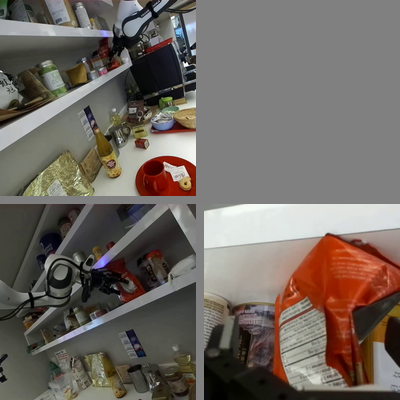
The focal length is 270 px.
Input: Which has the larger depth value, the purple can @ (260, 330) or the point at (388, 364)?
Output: The purple can @ (260, 330).
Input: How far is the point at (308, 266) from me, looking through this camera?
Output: 18.0 centimeters.
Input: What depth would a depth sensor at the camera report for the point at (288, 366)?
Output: 18.6 centimeters.
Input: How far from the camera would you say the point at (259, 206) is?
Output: 20.0 centimeters.
